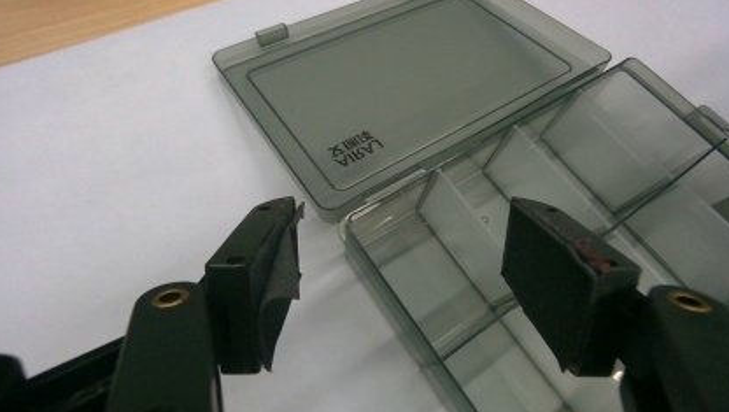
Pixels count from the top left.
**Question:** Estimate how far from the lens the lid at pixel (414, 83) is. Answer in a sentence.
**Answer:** It's 240 millimeters away.

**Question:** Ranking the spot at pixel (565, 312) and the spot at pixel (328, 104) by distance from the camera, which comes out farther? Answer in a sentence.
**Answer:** The spot at pixel (328, 104) is farther.

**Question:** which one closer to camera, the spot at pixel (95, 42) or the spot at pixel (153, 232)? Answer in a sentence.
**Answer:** The spot at pixel (153, 232) is closest.

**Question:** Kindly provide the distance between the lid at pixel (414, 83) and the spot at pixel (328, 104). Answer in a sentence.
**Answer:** I get 59 millimeters.

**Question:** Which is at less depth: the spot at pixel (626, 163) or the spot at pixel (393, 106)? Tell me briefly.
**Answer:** Should be the spot at pixel (626, 163).

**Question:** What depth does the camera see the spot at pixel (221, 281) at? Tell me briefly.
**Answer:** Somewhere near 70 millimeters.

